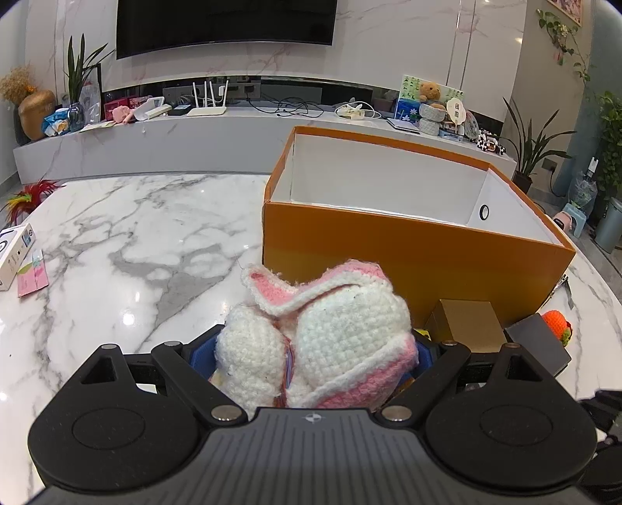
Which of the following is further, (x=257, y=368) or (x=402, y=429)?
(x=257, y=368)

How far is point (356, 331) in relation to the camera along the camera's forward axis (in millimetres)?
107

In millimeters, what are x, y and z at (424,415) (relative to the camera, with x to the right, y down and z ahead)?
(28, 38, 61)

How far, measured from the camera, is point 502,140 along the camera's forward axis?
1.488m

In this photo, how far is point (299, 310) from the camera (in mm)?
127

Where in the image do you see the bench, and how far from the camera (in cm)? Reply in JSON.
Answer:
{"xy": [116, 249], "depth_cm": 30.4}

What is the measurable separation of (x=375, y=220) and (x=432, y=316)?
4.37 inches

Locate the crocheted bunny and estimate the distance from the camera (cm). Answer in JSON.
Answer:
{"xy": [322, 342], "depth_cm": 11.1}

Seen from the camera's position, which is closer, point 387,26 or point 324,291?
point 324,291

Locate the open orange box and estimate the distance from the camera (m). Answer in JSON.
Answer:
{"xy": [411, 249], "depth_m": 0.200}

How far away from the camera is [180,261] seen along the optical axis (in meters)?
0.300

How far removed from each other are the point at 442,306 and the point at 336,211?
0.408 feet

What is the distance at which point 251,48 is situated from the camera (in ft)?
3.936

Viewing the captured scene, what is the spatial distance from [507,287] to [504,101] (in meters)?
1.790

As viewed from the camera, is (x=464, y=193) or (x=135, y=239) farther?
(x=464, y=193)

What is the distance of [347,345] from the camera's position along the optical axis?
0.351 feet

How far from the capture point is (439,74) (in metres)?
1.280

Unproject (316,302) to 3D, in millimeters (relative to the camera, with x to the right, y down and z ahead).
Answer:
(2, 18, 121)

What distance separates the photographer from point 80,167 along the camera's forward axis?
4.245ft
